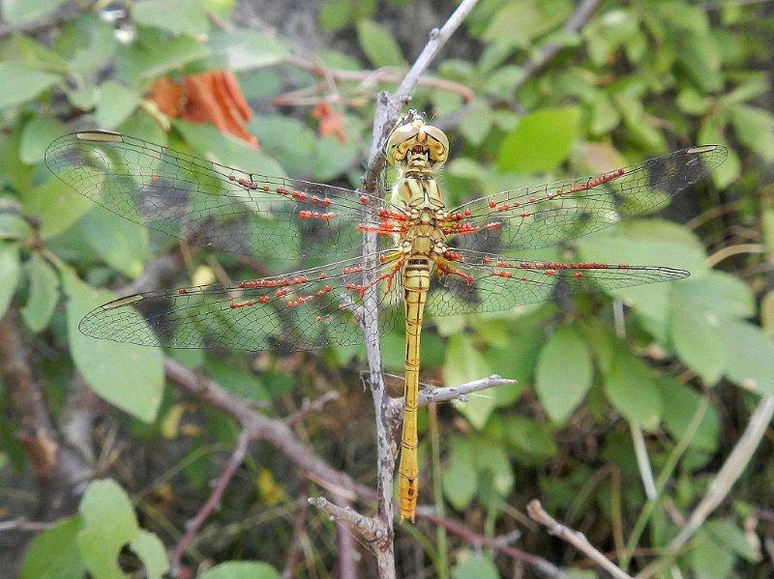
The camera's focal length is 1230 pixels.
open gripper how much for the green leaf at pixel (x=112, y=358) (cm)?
~0.8 cm
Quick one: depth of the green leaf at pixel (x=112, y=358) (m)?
~0.124 m
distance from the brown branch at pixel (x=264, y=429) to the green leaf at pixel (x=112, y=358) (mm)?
~30 mm
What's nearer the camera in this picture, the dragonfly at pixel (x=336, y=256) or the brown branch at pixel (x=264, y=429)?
the dragonfly
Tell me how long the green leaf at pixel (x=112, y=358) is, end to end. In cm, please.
~1.8 cm
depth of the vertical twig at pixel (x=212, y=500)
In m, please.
~0.137 m
